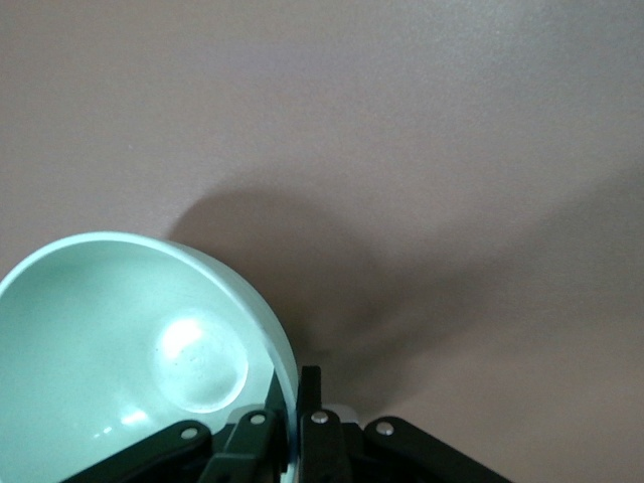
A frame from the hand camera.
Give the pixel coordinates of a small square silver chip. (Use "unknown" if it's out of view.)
unknown
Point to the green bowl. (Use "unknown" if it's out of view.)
(121,352)
